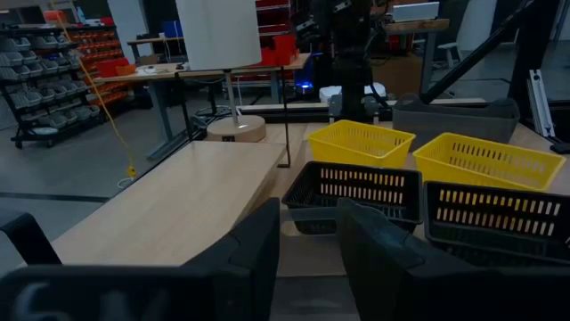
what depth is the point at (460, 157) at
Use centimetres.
Approx. 48.3cm
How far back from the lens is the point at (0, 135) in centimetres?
Approx. 368.0cm
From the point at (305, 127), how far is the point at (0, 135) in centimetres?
Approx. 476.6cm
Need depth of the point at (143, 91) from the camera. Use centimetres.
Approx. 466.1cm
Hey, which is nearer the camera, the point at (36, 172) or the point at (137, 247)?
The point at (137, 247)
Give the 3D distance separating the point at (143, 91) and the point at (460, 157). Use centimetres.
Approx. 506.7cm
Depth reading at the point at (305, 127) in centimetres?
Approx. 73.9cm
